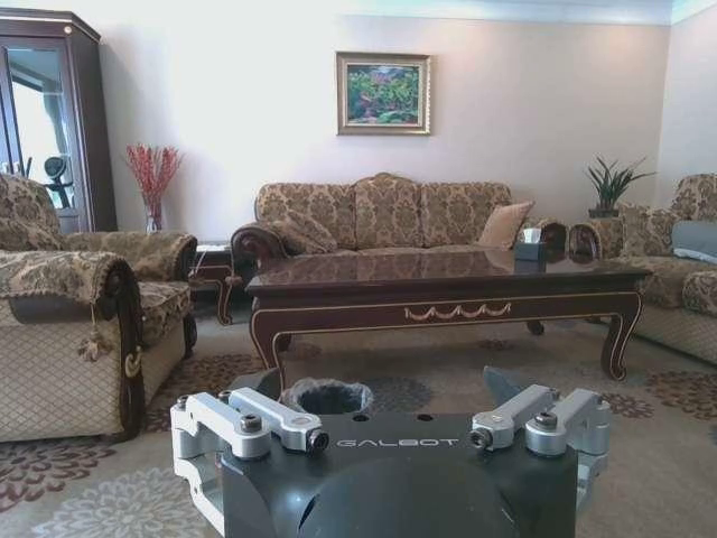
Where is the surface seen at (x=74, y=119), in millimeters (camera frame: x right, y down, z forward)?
(-1867, -1019, 2860)

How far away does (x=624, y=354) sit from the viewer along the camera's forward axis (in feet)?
7.102

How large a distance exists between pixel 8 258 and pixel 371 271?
1.217 meters

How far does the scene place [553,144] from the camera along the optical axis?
12.178 ft

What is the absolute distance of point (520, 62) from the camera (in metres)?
3.569

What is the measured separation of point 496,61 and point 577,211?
4.756ft

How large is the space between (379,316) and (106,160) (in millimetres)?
2661

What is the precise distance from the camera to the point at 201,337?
2.564 metres

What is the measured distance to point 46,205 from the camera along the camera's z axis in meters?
2.003

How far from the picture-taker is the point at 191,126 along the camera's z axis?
3.330m

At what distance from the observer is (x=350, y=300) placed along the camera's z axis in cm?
166.0

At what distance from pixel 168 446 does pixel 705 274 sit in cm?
225.8

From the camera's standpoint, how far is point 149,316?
5.213 feet

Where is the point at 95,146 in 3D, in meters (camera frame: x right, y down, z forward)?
(-1.839, -0.897, 3.048)

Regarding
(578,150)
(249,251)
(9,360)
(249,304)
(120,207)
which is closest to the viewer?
(9,360)

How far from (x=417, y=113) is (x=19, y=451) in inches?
126.92

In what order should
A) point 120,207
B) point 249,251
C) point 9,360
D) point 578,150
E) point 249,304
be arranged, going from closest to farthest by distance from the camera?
point 9,360 → point 249,251 → point 249,304 → point 120,207 → point 578,150

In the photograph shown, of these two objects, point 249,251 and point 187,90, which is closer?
point 249,251

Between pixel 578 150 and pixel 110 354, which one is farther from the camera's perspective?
pixel 578 150

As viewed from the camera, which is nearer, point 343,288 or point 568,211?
point 343,288

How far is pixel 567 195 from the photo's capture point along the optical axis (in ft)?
12.461

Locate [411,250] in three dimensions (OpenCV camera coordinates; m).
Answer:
(0.382, -0.176, 3.212)

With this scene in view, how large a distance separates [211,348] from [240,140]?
68.83 inches
